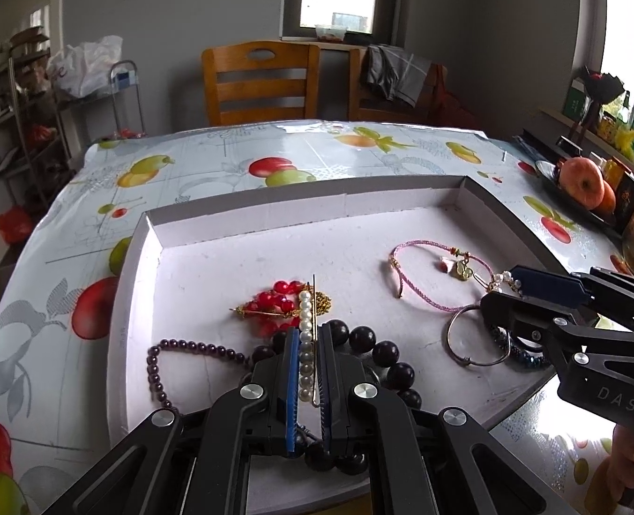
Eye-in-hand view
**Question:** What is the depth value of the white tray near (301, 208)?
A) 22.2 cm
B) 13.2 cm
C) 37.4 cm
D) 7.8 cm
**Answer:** A) 22.2 cm

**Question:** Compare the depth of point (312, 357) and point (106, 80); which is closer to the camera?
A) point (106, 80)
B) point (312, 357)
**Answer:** B) point (312, 357)

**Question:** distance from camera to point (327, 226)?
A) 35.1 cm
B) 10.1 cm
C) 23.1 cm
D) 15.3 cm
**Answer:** C) 23.1 cm

